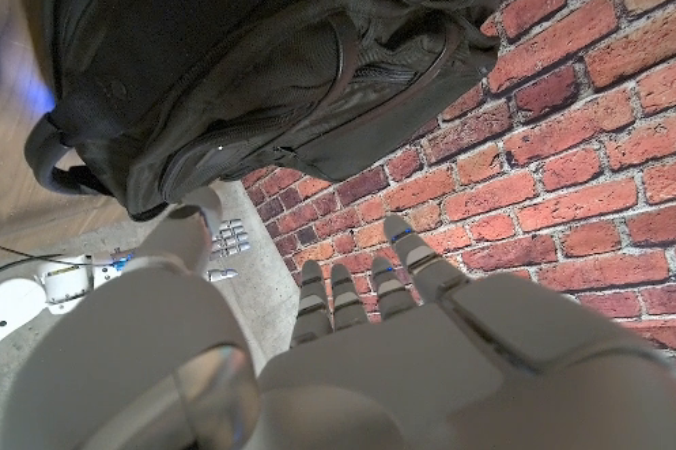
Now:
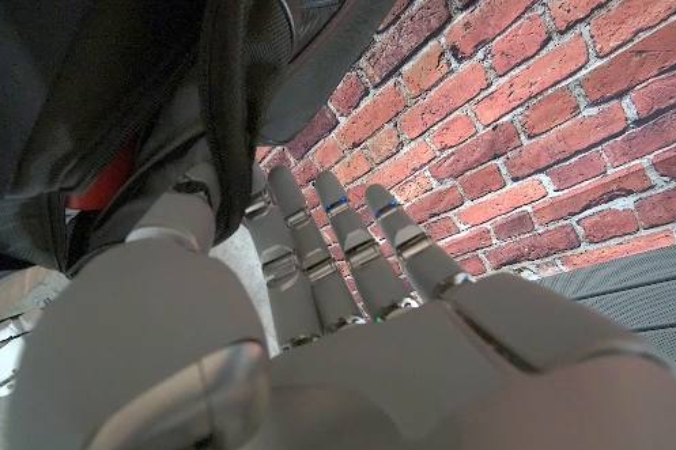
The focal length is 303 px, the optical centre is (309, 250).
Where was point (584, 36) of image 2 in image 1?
[635, 180]
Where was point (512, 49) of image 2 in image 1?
[563, 171]
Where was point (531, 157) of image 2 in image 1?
[564, 275]
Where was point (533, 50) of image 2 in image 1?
[584, 178]
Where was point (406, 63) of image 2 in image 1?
[462, 153]
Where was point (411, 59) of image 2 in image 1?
[468, 151]
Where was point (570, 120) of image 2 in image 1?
[610, 253]
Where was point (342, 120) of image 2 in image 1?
[392, 184]
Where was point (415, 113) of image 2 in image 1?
[460, 199]
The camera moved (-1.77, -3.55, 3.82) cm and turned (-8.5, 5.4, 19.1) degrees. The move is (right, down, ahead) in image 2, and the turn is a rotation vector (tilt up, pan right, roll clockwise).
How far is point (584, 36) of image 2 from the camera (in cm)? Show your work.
Same point in image 1: (635, 180)
Lens distortion: small, but non-square pixels can throw off triangulation
Depth by eye ≈ 49.5 cm
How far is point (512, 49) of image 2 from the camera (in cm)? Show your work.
Same point in image 1: (563, 171)
Lens distortion: small, but non-square pixels can throw off triangulation
Depth by eye ≈ 53.8 cm
